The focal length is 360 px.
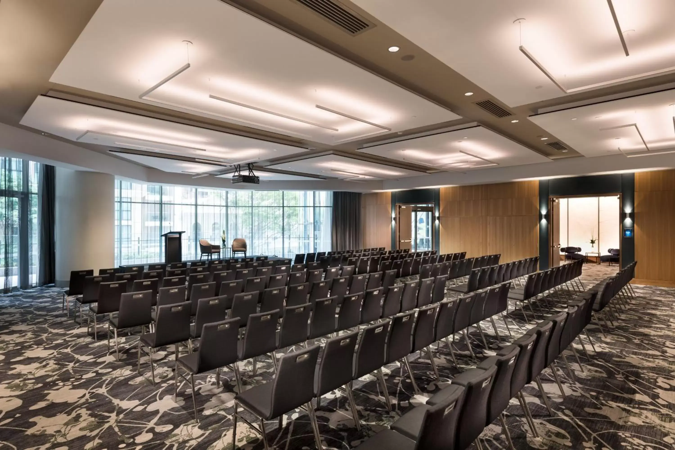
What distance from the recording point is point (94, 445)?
113 inches

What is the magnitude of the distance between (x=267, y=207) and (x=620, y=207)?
47.1 feet

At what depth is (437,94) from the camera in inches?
245

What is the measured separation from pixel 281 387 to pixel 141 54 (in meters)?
4.13

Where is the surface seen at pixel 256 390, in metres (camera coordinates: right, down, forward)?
(-0.64, 1.31, 2.83)

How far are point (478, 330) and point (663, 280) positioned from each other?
9213 mm

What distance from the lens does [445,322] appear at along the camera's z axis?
14.3 ft

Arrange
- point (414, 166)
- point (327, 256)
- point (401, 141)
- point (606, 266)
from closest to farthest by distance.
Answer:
1. point (401, 141)
2. point (327, 256)
3. point (414, 166)
4. point (606, 266)

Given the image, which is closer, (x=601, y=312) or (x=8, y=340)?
(x=8, y=340)

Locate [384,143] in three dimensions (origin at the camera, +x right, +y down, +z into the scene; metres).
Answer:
(1.21, -2.08, 9.09)

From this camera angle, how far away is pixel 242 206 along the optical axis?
17578 mm

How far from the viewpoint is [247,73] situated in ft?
16.1

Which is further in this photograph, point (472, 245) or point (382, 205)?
point (382, 205)

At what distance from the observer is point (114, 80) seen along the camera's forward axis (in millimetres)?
5023

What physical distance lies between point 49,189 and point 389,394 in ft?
40.9

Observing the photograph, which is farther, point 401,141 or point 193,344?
point 401,141

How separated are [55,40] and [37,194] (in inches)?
353

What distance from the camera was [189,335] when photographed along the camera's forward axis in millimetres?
4223

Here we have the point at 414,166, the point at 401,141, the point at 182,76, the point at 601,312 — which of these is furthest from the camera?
the point at 414,166

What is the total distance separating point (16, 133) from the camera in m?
7.84

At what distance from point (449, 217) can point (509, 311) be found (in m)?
9.26

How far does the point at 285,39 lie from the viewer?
4.01m

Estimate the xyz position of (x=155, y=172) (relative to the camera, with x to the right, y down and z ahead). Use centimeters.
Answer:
(-700, -203, 1374)
